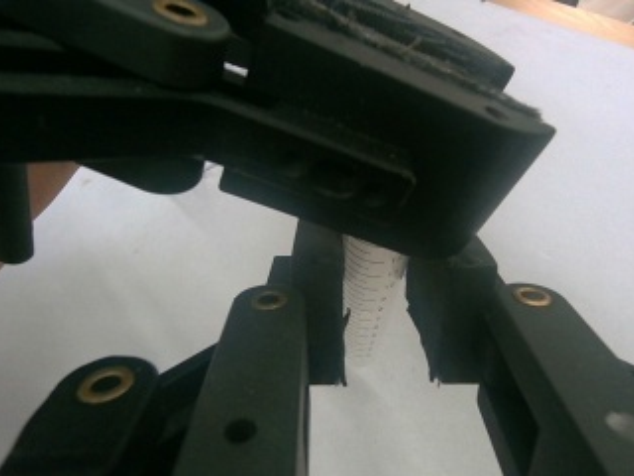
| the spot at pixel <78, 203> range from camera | 25.0 centimeters |
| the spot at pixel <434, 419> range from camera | 16.2 centimeters |
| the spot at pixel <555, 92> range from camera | 29.9 centimeters |
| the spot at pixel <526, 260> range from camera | 20.6 centimeters |
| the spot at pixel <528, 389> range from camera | 6.5 centimeters |
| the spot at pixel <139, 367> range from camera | 6.8 centimeters |
